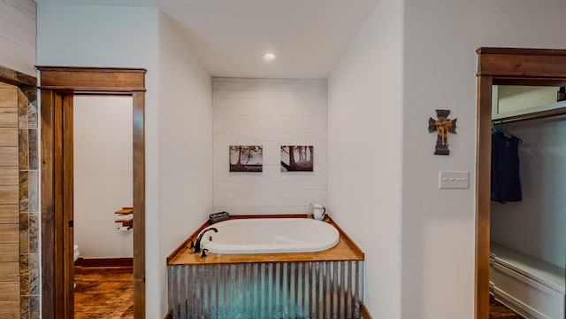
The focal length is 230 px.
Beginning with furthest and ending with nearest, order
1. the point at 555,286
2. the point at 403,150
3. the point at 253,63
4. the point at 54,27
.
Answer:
the point at 253,63, the point at 54,27, the point at 403,150, the point at 555,286

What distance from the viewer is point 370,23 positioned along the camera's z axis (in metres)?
1.83

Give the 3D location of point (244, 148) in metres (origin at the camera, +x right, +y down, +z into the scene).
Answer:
(-0.54, -0.15, 3.23)

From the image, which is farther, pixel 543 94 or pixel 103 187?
pixel 103 187

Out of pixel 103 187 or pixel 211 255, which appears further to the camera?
pixel 103 187

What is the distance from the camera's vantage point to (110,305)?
7.27 ft

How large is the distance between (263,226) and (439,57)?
8.20 feet

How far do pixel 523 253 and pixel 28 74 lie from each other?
3346 millimetres

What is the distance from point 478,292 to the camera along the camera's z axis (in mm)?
1431

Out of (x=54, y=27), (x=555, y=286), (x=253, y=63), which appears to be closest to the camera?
(x=555, y=286)

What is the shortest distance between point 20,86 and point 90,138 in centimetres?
141

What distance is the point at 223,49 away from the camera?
2.37 meters

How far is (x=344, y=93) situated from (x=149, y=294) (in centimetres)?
251

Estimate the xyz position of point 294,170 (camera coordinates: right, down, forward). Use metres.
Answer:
(0.16, 0.16, 3.27)

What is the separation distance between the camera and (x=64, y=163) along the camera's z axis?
5.83 feet

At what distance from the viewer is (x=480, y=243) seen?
143 centimetres

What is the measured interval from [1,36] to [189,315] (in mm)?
2341

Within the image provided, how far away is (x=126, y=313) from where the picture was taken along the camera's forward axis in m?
2.11

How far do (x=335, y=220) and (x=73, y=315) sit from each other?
8.47ft

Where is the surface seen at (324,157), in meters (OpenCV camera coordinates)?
(0.59, -0.03, 3.30)

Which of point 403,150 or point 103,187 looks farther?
point 103,187

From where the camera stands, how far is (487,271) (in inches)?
56.1

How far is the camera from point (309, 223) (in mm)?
2947
